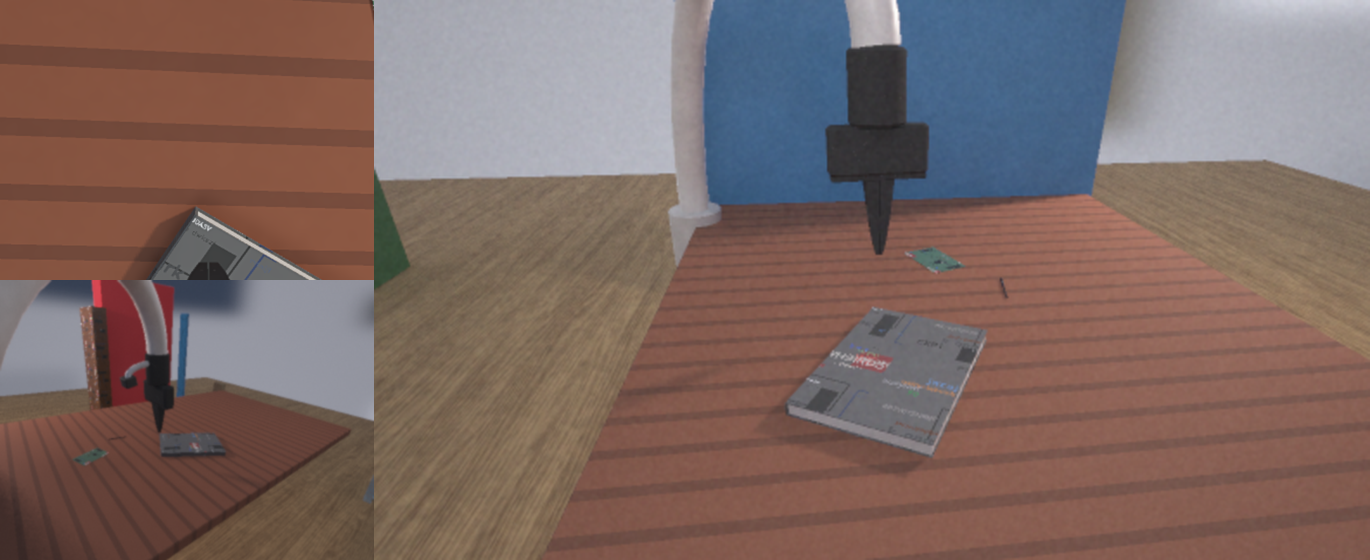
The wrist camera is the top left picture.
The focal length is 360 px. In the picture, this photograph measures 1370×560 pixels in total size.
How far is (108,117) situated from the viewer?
8.90 inches

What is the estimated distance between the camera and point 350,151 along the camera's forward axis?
0.733 ft

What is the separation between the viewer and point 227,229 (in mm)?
234

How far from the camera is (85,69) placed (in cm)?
22.1

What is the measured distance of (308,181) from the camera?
0.229 meters

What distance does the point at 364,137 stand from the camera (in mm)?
221

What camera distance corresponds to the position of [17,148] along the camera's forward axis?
0.232 metres

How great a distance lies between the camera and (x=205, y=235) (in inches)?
8.83

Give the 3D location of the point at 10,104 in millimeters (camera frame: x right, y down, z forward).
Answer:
(-106, -21, 227)

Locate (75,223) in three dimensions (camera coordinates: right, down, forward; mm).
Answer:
(-74, 56, 241)

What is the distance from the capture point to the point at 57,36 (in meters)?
0.217
